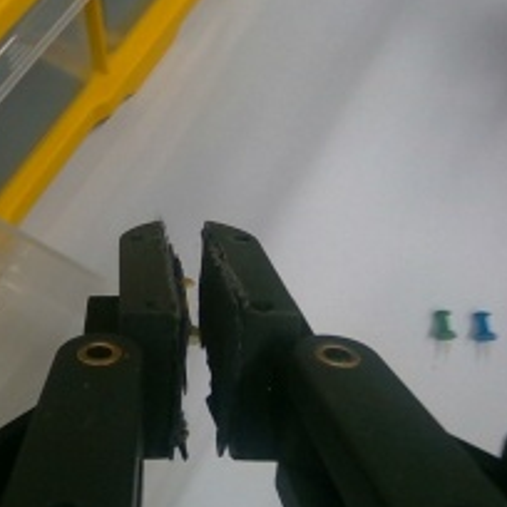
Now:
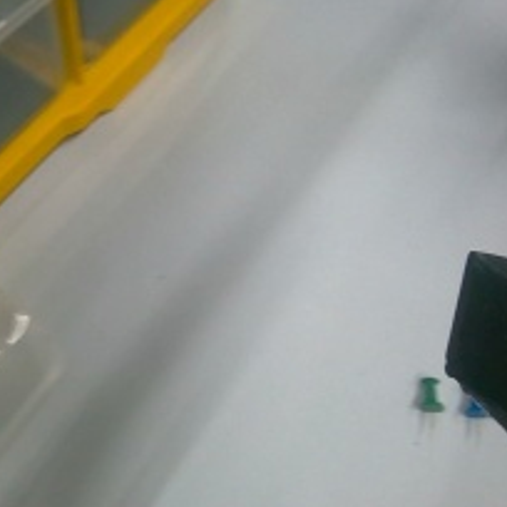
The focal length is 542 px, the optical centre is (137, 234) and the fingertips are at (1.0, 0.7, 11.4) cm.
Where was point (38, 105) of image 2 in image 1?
[71, 97]
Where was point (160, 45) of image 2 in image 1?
[174, 27]
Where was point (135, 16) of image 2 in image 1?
[149, 3]
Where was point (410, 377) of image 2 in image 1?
[425, 311]
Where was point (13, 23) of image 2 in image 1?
[56, 31]
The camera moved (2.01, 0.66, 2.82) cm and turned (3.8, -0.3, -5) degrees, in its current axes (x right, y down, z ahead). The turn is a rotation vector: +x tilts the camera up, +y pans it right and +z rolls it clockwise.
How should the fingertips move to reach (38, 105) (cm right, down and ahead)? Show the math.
Same point in image 1: (71, 97)
Lens distortion: small
With the camera's turn undone = (71, 97) rotated by (-3.8, 0.3, 5) degrees = (85, 130)
Disparity in x = 85 - 38 = 47 px
Pixels from centre = 85 - 137 = -52 px
Depth = (focal length × move right - pixels from centre × move ahead) / disparity = (542 × 2.01 - (-52) × 2.82) / 47 = (1089.42 - (-146.64)) / 47 = 1236.06 / 47 = 26.3 cm
Right of the camera = (x - centre x) × depth / focal length = (38 - 137) × 26.3 / 542 = -4.8 cm
Down from the camera = (y - centre y) × depth / focal length = (105 - 234) × 26.3 / 542 = -6.3 cm
Offset = (right, down, depth) - fingertips = (-4.8, -6.3, 26.3) - (1.0, 0.7, 11.4) = (-5.8, -7.0, 14.9) cm
If I closed now, would that point be between the fingertips? no
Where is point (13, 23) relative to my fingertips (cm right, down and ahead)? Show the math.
Same point in image 1: (56, 31)
Lens distortion: small
With the camera's turn undone = (56, 31) rotated by (-3.8, 0.3, 5) degrees = (77, 65)
Disparity in x = 77 - 13 = 64 px
Pixels from centre = 77 - 137 = -60 px
Depth = (focal length × move right - pixels from centre × move ahead) / disparity = (542 × 2.01 - (-60) × 2.82) / 64 = (1089.42 - (-169.2)) / 64 = 1258.62 / 64 = 19.7 cm
Right of the camera = (x - centre x) × depth / focal length = (13 - 137) × 19.7 / 542 = -4.5 cm
Down from the camera = (y - centre y) × depth / focal length = (23 - 234) × 19.7 / 542 = -7.7 cm
Offset = (right, down, depth) - fingertips = (-4.5, -7.7, 19.7) - (1.0, 0.7, 11.4) = (-5.5, -8.4, 8.3) cm
If I closed now, would that point be between the fingertips? no
